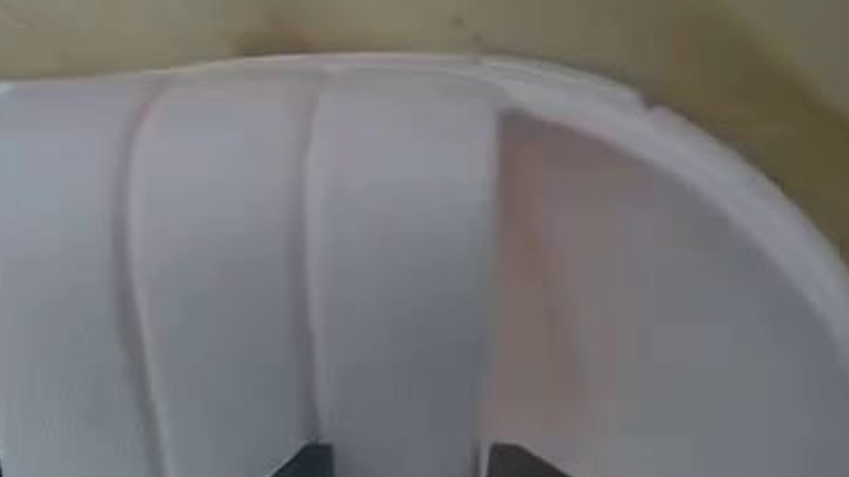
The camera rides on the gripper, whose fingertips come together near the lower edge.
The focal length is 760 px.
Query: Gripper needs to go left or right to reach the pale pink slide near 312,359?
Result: left
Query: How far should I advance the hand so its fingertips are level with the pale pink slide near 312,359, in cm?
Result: 1.4
